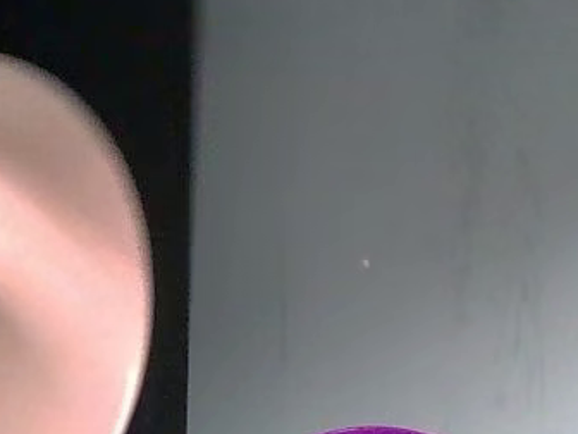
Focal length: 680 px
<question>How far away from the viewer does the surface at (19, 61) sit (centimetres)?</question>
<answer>29.6 centimetres</answer>
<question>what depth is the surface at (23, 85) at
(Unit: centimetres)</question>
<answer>18.7 centimetres</answer>
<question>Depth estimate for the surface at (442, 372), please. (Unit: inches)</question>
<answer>26.1 inches</answer>
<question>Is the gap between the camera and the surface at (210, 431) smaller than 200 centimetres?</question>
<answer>yep</answer>
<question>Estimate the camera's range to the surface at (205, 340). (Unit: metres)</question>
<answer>0.752 metres</answer>
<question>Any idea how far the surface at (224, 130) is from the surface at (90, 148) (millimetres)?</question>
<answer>556 millimetres</answer>
